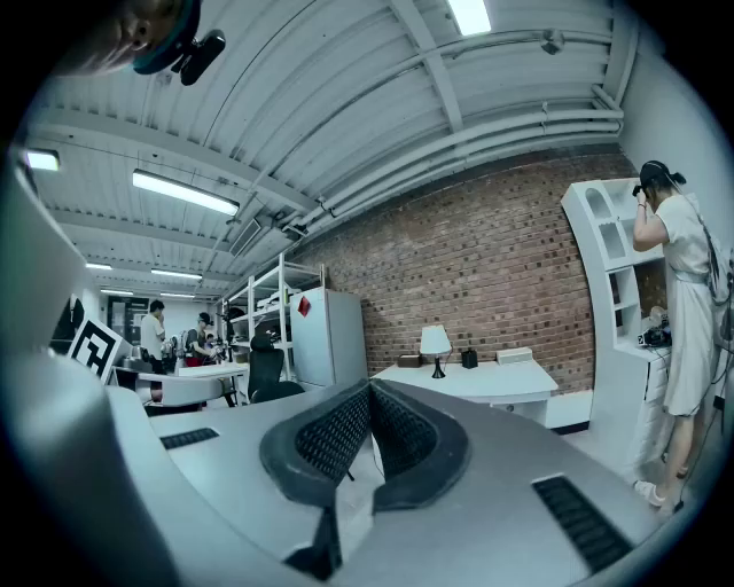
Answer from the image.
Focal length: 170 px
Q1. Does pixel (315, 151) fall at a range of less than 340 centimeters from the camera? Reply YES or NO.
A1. YES

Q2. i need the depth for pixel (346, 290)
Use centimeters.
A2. About 209 centimeters

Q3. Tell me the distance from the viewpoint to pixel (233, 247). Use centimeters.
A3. About 261 centimeters

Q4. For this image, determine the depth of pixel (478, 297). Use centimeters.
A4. About 130 centimeters

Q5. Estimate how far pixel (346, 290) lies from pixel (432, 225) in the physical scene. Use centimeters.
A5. About 121 centimeters

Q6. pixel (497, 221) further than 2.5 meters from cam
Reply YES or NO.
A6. NO

